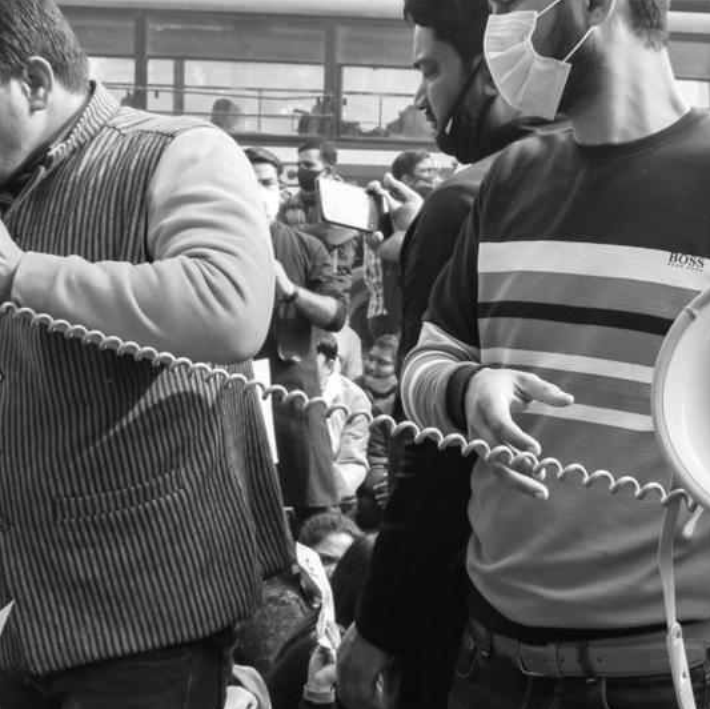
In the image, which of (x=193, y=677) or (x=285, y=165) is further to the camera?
(x=285, y=165)

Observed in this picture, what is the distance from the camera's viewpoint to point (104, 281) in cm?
218

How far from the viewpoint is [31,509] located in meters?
2.40

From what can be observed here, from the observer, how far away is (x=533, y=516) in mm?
2274

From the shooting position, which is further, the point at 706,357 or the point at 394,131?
the point at 394,131

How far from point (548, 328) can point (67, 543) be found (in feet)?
2.48

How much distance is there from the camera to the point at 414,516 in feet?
8.69

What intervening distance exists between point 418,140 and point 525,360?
13.8 meters

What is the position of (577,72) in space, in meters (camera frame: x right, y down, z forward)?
(0.30, -0.38, 2.30)

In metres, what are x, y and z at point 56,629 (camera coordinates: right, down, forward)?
(-0.43, 0.40, 2.37)

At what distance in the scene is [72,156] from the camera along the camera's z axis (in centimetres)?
245

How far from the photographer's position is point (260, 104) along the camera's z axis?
15812 millimetres

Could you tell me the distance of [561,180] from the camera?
2.29 m

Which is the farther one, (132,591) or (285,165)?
(285,165)

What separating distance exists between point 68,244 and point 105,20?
1379 cm

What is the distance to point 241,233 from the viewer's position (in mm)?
2299

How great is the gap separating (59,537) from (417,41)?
1.18 meters

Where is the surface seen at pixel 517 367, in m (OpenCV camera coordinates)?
(0.22, 0.02, 2.30)

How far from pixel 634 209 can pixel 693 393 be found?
32 centimetres

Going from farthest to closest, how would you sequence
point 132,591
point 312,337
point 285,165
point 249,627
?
point 285,165 > point 312,337 > point 249,627 > point 132,591

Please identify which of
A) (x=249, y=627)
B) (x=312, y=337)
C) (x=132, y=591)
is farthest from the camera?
(x=312, y=337)

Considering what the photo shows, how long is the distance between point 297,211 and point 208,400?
8495 mm

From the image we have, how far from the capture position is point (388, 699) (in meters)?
2.86
